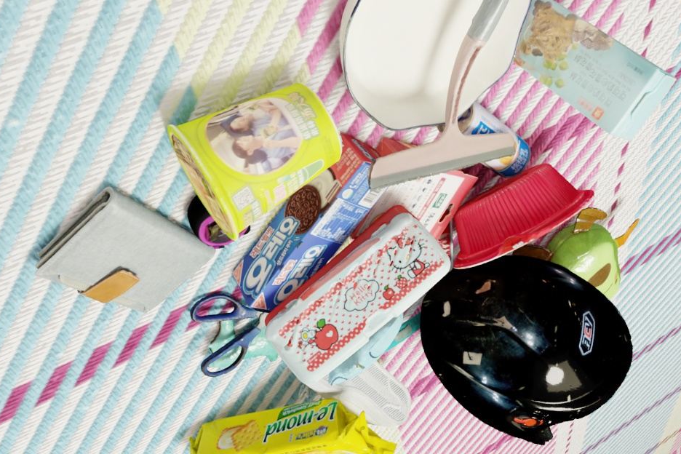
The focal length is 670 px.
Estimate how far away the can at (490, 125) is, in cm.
76.9
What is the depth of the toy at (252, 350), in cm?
79.4
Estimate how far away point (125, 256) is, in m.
0.609
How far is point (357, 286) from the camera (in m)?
0.659
